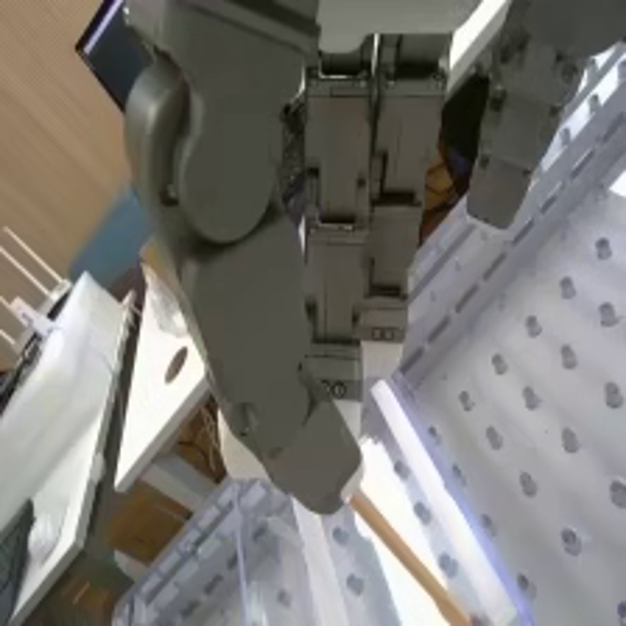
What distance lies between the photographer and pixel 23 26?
80.89 inches

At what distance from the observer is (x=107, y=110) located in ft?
7.494

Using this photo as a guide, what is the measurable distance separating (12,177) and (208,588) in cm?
271.0

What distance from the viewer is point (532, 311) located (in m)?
0.244

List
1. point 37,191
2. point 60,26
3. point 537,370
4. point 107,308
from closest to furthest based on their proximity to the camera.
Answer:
point 537,370 → point 107,308 → point 60,26 → point 37,191

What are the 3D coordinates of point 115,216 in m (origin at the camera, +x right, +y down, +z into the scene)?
(-1.256, -0.447, 2.378)

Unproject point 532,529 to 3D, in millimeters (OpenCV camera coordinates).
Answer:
(111, 85, 195)

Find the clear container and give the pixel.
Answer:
(252, 560)

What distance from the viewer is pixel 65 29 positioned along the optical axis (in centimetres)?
210.6

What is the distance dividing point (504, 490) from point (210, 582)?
0.819 feet

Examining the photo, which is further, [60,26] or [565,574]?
[60,26]

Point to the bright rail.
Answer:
(451, 501)

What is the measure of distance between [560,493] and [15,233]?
9.855 feet

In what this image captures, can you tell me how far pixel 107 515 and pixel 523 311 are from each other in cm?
74.0

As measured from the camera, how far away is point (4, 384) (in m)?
0.958

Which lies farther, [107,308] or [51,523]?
[107,308]

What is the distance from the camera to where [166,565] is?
34.6 cm

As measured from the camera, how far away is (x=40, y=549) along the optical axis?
67.7 cm

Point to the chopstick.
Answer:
[412, 563]

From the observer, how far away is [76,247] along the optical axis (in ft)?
8.223
